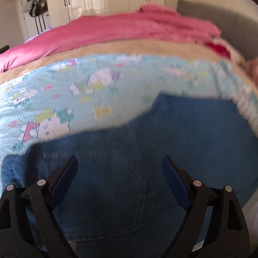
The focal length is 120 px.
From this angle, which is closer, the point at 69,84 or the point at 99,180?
the point at 99,180

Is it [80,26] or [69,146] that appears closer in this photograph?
[69,146]

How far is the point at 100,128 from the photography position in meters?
0.189

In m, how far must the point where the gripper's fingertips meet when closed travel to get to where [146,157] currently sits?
0.037

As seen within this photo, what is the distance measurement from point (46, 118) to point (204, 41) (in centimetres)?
122.8

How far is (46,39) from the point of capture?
0.415m

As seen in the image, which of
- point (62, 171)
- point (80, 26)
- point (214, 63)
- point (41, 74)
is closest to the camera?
point (62, 171)

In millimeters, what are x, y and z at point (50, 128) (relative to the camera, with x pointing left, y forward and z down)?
(140, 185, 0)

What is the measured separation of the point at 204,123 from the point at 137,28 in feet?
2.221

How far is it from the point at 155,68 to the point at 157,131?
0.743 ft

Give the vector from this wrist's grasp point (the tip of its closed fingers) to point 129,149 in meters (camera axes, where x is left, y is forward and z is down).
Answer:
(-0.012, 0.020, -0.006)

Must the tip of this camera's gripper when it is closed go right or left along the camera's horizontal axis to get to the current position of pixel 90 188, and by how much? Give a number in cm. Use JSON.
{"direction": "left", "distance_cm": 3.0}

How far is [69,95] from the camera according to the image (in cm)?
23.8

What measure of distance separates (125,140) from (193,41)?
104.5 centimetres

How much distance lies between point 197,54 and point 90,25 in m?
0.616

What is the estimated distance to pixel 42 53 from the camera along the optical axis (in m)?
0.427

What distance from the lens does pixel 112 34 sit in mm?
507

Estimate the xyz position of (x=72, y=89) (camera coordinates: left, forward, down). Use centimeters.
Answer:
(12.8, 25.0, -9.1)

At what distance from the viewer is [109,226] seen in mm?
98

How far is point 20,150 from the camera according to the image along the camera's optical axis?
5.93 inches

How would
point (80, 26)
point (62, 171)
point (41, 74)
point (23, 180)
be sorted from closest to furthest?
point (62, 171), point (23, 180), point (41, 74), point (80, 26)

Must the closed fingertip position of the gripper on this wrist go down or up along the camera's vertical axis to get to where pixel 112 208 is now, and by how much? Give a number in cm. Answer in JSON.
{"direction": "down", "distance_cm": 5.4}

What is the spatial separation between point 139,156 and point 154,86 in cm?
17.4

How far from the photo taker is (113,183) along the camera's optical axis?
0.415ft

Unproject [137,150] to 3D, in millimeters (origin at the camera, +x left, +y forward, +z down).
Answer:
(-10, 151, 27)

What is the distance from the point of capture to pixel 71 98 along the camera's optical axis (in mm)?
232

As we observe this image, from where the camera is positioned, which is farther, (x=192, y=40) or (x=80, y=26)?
(x=192, y=40)
